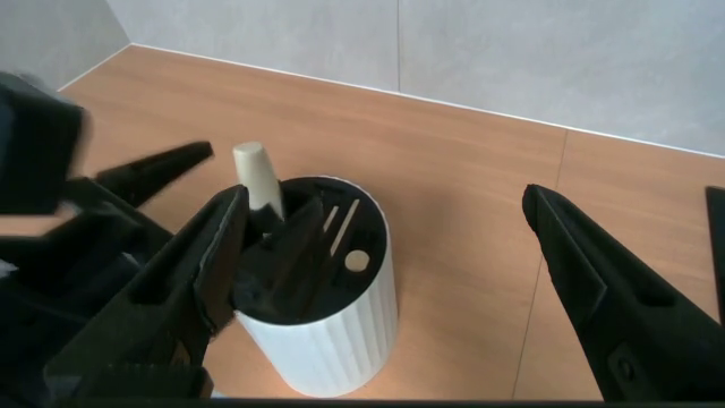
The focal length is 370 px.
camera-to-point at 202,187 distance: 65 cm
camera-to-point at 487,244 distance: 52 cm
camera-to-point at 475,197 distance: 57 cm
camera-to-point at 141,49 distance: 100 cm
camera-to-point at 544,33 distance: 55 cm
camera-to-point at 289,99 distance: 78 cm
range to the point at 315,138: 70 cm
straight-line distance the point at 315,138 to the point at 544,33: 41 cm
